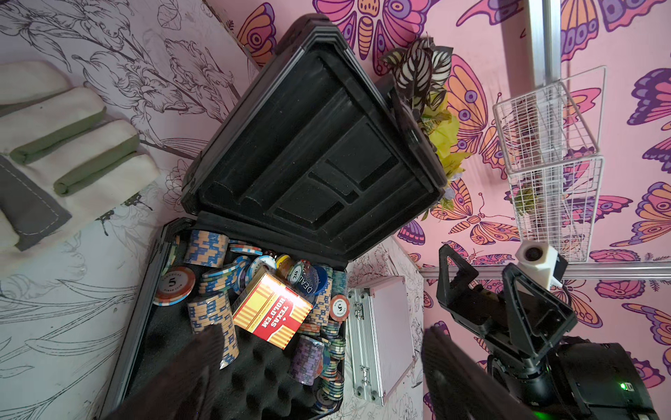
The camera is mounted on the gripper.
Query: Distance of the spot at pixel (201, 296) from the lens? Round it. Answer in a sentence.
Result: It's about 25 centimeters away.
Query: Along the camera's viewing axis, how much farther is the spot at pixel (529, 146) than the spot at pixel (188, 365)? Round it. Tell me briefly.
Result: Close to 35 centimeters.
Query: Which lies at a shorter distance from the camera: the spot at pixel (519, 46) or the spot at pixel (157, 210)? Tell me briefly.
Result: Looks like the spot at pixel (157, 210).
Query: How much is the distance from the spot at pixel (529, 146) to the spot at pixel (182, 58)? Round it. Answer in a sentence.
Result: They're about 59 centimeters apart.
